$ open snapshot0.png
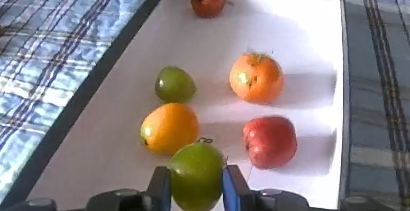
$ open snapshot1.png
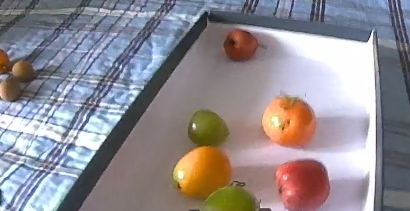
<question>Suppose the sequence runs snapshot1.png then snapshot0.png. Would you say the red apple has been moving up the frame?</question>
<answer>yes</answer>
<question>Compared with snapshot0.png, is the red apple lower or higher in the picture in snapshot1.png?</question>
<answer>lower</answer>
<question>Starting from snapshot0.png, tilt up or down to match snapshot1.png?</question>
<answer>up</answer>
